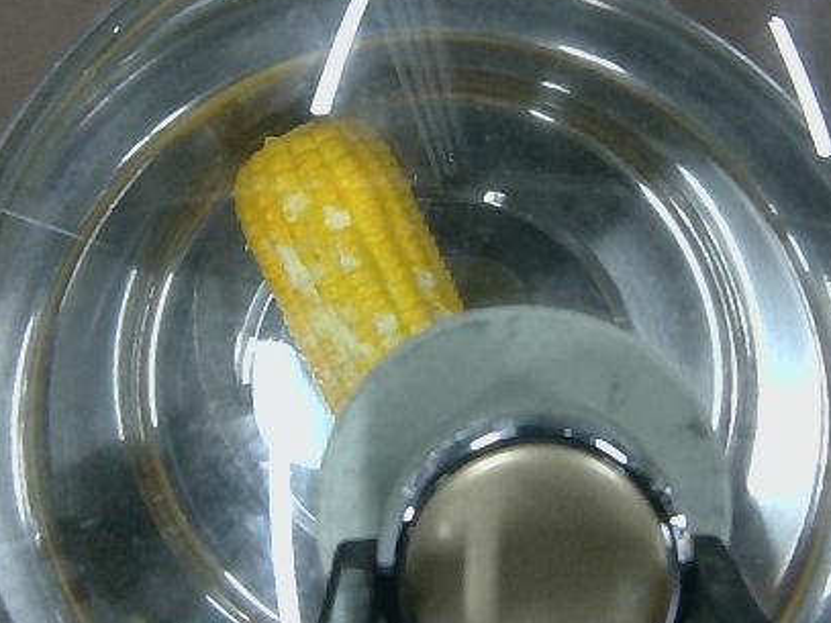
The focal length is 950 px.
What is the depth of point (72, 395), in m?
0.22
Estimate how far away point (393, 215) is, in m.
0.26
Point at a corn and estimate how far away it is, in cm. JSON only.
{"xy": [341, 246], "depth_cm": 25.9}
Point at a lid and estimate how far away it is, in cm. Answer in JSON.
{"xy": [668, 115], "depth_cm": 23.9}
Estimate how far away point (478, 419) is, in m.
0.14
